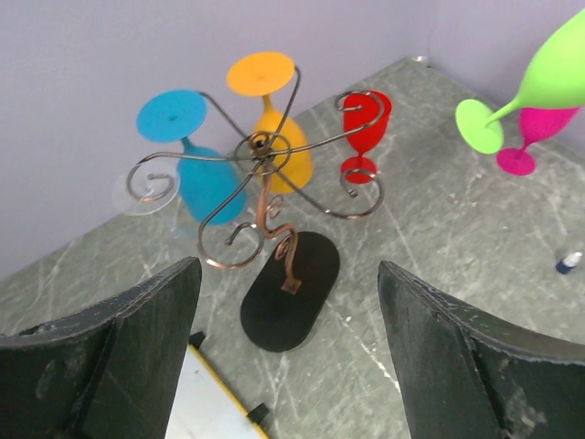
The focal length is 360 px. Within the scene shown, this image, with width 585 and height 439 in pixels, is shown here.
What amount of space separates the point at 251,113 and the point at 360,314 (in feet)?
1.544

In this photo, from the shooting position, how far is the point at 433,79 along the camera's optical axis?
88.4 centimetres

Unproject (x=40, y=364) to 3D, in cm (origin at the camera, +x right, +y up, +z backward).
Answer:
(-4.5, -2.6, -6.3)

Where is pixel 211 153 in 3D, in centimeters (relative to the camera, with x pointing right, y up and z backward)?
(-9.6, 8.2, -42.8)

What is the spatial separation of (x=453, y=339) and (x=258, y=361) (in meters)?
0.502

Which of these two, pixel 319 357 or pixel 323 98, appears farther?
pixel 323 98

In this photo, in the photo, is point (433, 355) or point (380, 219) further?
point (380, 219)

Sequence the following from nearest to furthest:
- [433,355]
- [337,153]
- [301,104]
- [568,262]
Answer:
[433,355], [568,262], [337,153], [301,104]

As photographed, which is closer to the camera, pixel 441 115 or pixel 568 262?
pixel 568 262

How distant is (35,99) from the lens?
1.671ft

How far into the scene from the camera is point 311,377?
0.529 meters

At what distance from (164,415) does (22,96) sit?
0.558 metres

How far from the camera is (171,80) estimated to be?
614 millimetres

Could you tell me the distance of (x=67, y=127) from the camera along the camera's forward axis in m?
0.561

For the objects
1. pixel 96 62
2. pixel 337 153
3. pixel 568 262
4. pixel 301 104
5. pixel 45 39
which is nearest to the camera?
pixel 45 39

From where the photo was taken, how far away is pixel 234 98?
28.16 inches

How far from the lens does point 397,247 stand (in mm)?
635

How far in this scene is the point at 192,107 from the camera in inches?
14.62

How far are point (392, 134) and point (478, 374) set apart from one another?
0.767m

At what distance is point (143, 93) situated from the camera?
59.9 cm

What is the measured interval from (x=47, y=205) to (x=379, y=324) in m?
0.606

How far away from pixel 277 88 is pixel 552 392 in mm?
361

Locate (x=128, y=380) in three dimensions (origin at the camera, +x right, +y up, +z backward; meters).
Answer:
(-0.045, -0.043, -0.097)
